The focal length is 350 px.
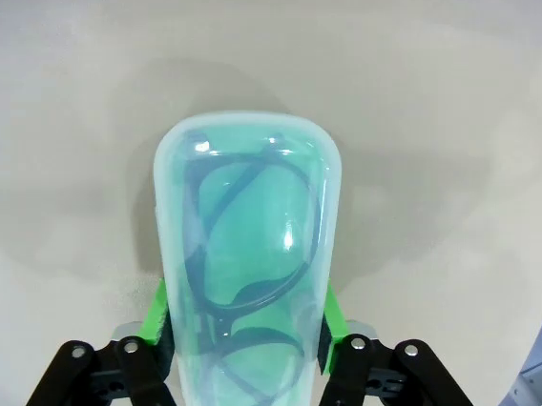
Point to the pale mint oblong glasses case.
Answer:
(246,240)

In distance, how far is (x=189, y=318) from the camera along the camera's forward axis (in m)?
0.11

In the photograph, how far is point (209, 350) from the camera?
117 mm

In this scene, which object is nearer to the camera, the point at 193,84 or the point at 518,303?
the point at 193,84

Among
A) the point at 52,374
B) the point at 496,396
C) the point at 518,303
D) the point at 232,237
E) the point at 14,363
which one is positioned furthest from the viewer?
the point at 496,396

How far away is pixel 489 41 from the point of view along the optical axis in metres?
0.12

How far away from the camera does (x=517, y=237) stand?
16.1 cm

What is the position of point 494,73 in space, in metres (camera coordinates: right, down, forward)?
(0.103, -0.060, 0.128)

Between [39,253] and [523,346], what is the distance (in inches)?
12.79

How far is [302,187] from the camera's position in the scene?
0.11 m

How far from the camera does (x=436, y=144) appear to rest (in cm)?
13.8

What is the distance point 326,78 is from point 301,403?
0.442 feet

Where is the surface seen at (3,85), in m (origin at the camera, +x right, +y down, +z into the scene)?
(-0.115, -0.051, 0.110)

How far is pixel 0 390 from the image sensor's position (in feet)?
0.55

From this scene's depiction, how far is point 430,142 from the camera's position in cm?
13.7

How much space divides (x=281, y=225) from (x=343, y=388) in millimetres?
53

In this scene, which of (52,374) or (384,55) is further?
(384,55)

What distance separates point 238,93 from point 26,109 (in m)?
0.09
